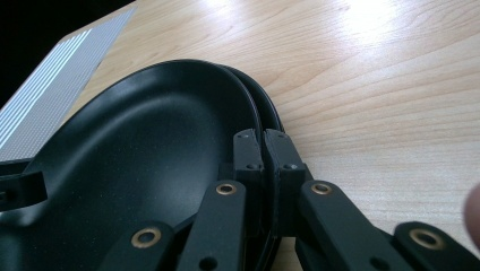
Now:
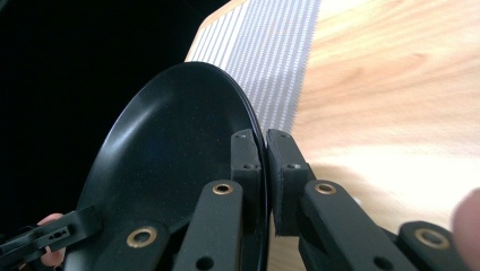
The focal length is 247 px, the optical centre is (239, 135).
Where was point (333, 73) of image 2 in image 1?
[104, 71]
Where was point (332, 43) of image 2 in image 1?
[111, 56]
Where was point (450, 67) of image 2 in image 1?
[136, 66]
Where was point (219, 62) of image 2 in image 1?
[58, 67]
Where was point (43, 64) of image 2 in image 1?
out of view
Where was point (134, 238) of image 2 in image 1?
on the gripper
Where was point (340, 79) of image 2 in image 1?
[105, 73]
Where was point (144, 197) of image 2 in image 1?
out of view
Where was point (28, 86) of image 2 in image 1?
out of view
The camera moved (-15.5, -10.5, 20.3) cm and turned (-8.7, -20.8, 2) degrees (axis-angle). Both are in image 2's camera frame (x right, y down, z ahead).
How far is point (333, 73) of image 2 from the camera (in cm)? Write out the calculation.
In image 1: (104, 71)
Lens distortion: small
With the camera's turn undone = (104, 71) rotated by (8.7, 20.8, -2) degrees = (199, 42)
Parallax in x = 199 - 333 = -134 px
Pixels from centre = 199 - 239 = -40 px
Depth = (focal length * move right - pixels from centre * move ahead) / parallax = (247 * (-15.5) - (-40) * 20.3) / (-134) = (-3828.5 - (-812)) / (-134) = -3016.5 / (-134) = 22.5 cm
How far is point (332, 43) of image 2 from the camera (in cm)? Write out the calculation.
In image 1: (111, 56)
Lens distortion: small
With the camera's turn undone = (111, 56) rotated by (8.7, 20.8, -2) degrees = (204, 27)
Parallax in x = 204 - 332 = -128 px
Pixels from centre = 204 - 239 = -35 px
Depth = (focal length * move right - pixels from centre * move ahead) / parallax = (247 * (-15.5) - (-35) * 20.3) / (-128) = (-3828.5 - (-710.5)) / (-128) = -3118 / (-128) = 24.4 cm
